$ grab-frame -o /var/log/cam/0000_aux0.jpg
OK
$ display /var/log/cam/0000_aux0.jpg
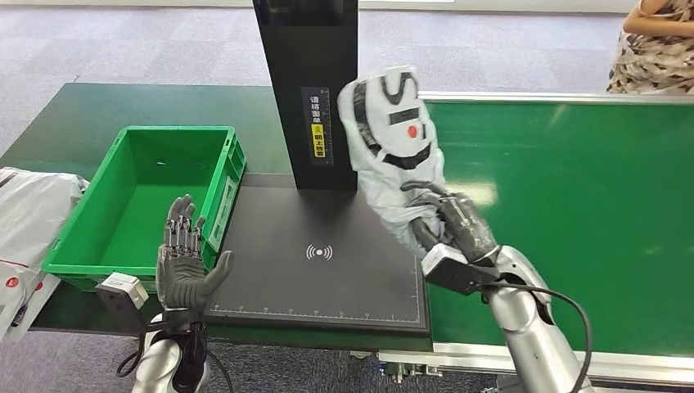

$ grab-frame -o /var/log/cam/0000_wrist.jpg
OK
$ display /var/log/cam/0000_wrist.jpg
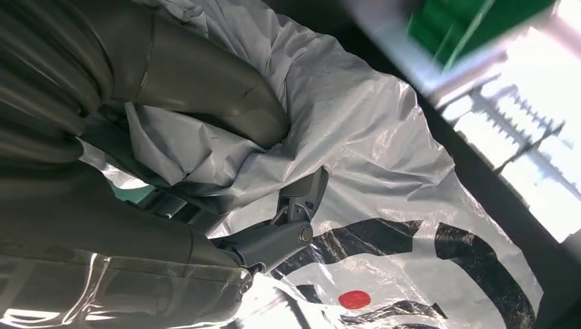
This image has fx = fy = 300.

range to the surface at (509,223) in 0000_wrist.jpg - 13 inches
